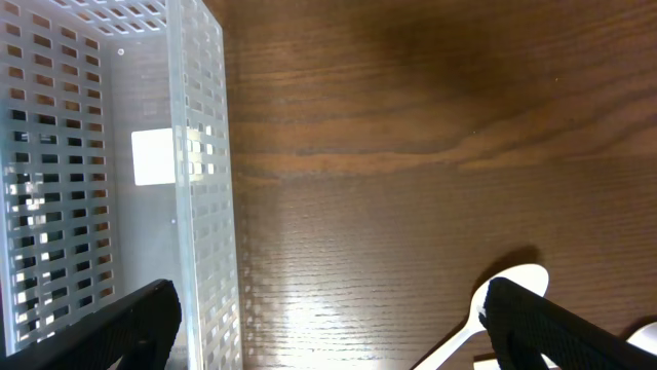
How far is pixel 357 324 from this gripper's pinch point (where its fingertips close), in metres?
0.191

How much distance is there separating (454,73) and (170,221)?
0.849ft

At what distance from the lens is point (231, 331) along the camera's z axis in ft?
0.839

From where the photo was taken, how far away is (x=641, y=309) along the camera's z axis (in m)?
0.242

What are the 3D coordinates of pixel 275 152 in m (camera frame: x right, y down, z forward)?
(-0.040, -0.025, 0.271)

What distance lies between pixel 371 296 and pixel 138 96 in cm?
25.6

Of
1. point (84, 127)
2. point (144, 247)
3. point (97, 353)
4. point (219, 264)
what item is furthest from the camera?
point (144, 247)

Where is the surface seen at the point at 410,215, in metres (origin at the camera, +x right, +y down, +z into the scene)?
(0.066, 0.025, 0.260)

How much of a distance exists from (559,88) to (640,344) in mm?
194

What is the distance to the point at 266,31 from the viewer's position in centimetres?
26.9

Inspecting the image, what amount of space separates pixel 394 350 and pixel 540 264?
0.130m

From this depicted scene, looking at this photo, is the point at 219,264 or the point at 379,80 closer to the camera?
the point at 219,264

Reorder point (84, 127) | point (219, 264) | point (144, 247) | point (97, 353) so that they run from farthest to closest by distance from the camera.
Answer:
point (144, 247), point (84, 127), point (219, 264), point (97, 353)

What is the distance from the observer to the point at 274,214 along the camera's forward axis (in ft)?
0.894

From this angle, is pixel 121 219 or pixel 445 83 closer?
pixel 445 83

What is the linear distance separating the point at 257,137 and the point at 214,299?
127mm

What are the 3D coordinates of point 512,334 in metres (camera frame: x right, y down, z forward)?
(0.047, 0.038, 0.082)

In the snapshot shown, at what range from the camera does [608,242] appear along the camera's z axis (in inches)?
9.60

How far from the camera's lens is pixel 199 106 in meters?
0.215

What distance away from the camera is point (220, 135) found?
0.254 m

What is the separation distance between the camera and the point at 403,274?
0.262m

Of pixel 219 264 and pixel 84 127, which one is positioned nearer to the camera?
pixel 219 264

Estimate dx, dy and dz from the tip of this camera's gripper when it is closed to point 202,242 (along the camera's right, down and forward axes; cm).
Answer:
(-7.7, 0.2, 11.5)

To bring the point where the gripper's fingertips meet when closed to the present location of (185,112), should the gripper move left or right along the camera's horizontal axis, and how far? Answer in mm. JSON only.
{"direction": "left", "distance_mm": 80}

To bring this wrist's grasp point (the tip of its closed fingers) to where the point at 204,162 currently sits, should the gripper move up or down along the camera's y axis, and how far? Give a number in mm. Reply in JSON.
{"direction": "up", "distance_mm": 49}

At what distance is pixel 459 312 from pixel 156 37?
333 millimetres

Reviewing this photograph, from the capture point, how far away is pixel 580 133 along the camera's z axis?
0.244 meters
